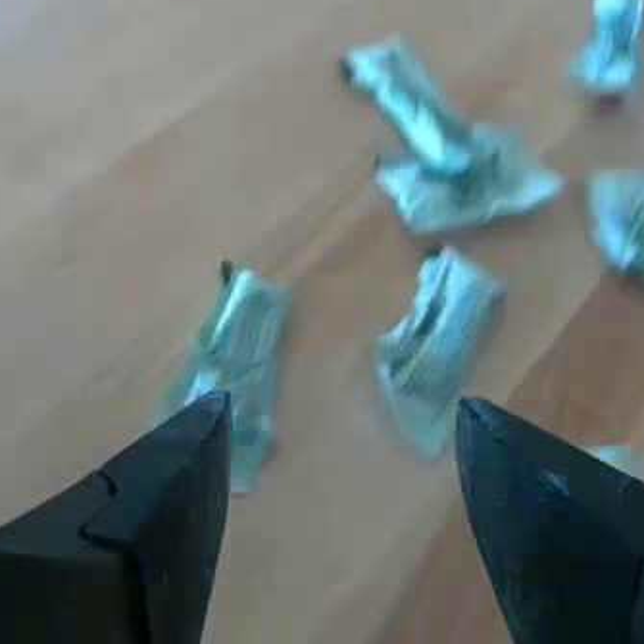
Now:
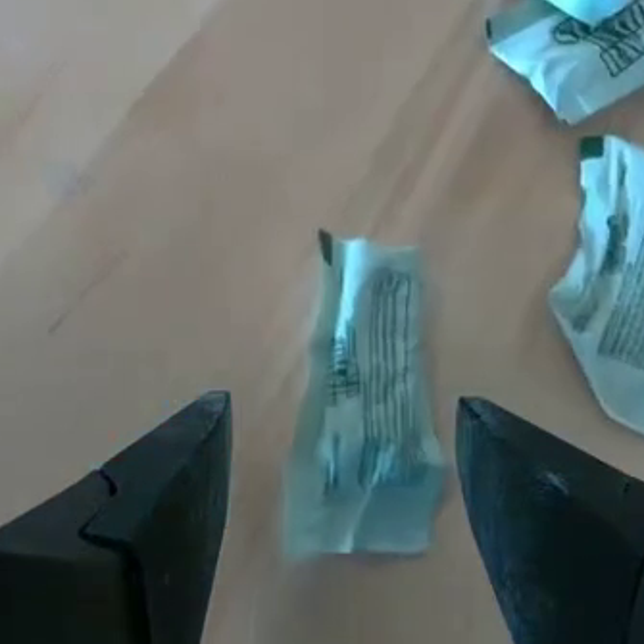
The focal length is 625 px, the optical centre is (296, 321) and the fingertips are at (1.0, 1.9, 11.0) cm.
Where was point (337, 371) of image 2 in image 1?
[209, 351]
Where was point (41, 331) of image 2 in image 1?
[2, 302]
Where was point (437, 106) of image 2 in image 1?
[330, 203]
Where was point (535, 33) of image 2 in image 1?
[408, 171]
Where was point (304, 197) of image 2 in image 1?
[221, 237]
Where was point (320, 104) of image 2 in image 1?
[248, 182]
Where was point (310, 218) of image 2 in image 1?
[221, 251]
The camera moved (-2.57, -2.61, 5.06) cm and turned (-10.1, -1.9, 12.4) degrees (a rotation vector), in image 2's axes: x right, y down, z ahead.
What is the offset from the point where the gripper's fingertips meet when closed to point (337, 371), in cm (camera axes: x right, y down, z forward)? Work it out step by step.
In image 1: (209, 351)
Lens distortion: small
Without the rotation = (209, 351) rotated by (10.1, 1.9, -12.4) degrees = (226, 257)
Disparity in y = 257 - 371 = -114 px
Pixels from centre = 257 - 321 = -64 px
Depth = (focal length × move down - pixels from centre × move ahead) / disparity = (625 × (-2.61) - (-64) × 5.06) / (-114) = (-1631.25 - (-323.84)) / (-114) = -1307.41 / (-114) = 11.5 cm
Right of the camera = (x - centre x) × depth / focal length = (337 - 296) × 11.5 / 625 = 0.8 cm
Down from the camera = (y - centre y) × depth / focal length = (371 - 321) × 11.5 / 625 = 0.9 cm
Offset = (right, down, depth) - fingertips = (0.8, 0.9, 11.5) - (1.0, 1.9, 11.0) = (-0.2, -1.0, 0.5) cm
Would the fingertips close on that exact spot? maybe
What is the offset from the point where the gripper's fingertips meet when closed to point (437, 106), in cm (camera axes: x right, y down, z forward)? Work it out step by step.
In image 1: (330, 203)
Lens distortion: small
Without the rotation = (330, 203) rotated by (10.1, 1.9, -12.4) degrees = (313, 77)
Disparity in x = 313 - 437 = -124 px
Pixels from centre = 313 - 296 = 17 px
Depth = (focal length × move right - pixels from centre × move ahead) / disparity = (625 × (-2.57) - 17 × 5.06) / (-124) = (-1606.25 - 86.02) / (-124) = -1692.27 / (-124) = 13.6 cm
Right of the camera = (x - centre x) × depth / focal length = (437 - 296) × 13.6 / 625 = 3.1 cm
Down from the camera = (y - centre y) × depth / focal length = (106 - 321) × 13.6 / 625 = -4.7 cm
Offset = (right, down, depth) - fingertips = (3.1, -4.7, 13.6) - (1.0, 1.9, 11.0) = (2.1, -6.6, 2.6) cm
Would the fingertips close on that exact spot? no
